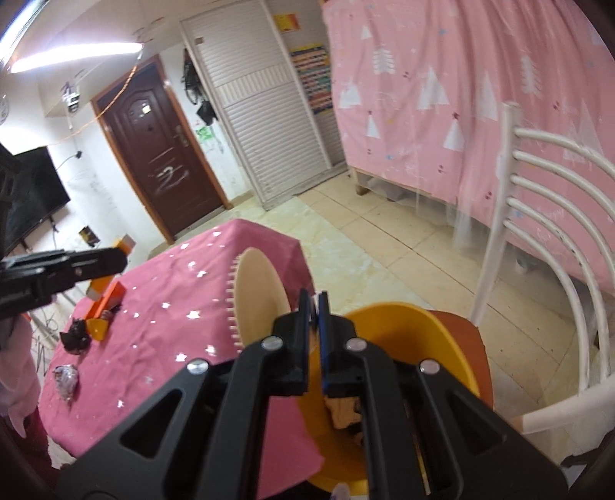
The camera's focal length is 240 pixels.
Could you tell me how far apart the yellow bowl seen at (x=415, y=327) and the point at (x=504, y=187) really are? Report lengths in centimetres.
23.4
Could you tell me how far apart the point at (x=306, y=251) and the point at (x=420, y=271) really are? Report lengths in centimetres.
71.7
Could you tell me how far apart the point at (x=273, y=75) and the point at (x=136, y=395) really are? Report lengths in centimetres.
213.3
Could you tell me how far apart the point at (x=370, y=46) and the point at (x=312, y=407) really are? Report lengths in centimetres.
149.2
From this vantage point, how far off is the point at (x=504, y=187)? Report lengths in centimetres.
24.7
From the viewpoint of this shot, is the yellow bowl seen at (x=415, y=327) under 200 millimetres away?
no
